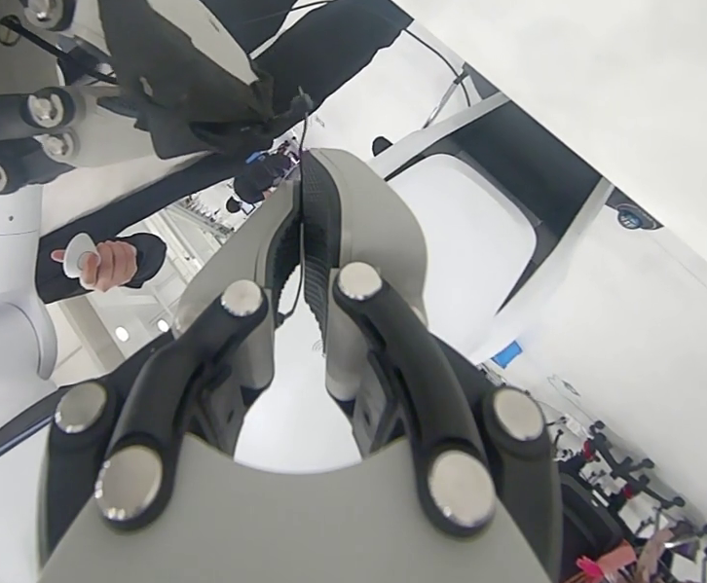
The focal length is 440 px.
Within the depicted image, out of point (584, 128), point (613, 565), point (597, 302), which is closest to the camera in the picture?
point (584, 128)

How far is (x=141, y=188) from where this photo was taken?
680 millimetres

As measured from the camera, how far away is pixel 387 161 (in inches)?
19.57

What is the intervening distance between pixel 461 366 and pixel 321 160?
2.22 inches

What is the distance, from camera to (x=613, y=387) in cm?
311.4

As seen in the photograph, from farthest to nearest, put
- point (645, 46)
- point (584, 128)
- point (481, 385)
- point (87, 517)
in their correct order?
1. point (584, 128)
2. point (645, 46)
3. point (481, 385)
4. point (87, 517)

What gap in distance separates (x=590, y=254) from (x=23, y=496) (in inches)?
84.92

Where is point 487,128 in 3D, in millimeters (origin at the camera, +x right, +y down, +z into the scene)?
(189, -233, 599)

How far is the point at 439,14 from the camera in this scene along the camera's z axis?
0.312m

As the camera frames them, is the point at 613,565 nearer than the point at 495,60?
No

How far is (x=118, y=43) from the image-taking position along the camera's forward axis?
6.9 cm

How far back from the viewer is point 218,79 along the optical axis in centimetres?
8.3

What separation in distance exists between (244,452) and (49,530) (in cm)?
35.6

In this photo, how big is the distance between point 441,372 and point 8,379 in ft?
1.700

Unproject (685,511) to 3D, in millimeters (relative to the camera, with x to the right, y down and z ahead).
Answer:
(2251, 1396, 3840)

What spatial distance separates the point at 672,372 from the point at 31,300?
263.1 centimetres

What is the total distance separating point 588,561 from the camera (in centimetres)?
353.0

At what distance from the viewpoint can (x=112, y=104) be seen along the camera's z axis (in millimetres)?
93

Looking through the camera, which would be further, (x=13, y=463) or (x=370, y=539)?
(x=13, y=463)

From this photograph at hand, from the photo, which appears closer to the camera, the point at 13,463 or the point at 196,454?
the point at 196,454

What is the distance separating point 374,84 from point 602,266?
1.338 metres

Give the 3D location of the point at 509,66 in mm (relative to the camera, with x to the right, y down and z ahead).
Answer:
(117, -168, 306)

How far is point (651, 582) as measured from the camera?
3.756 metres
